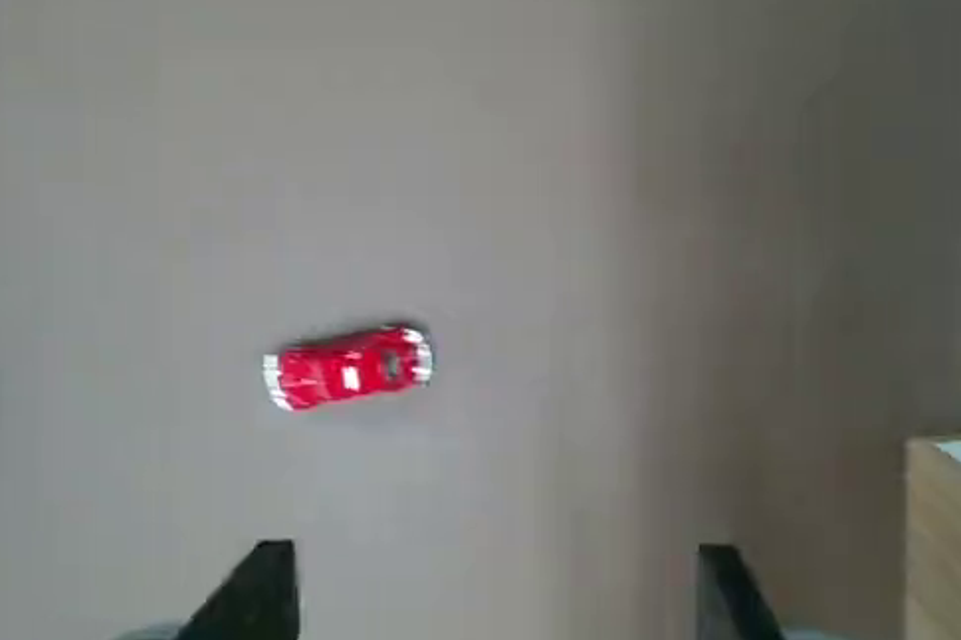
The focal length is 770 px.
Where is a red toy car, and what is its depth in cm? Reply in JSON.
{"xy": [387, 359], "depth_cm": 55.1}
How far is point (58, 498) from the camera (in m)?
0.590
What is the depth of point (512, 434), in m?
0.581
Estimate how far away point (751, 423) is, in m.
0.578
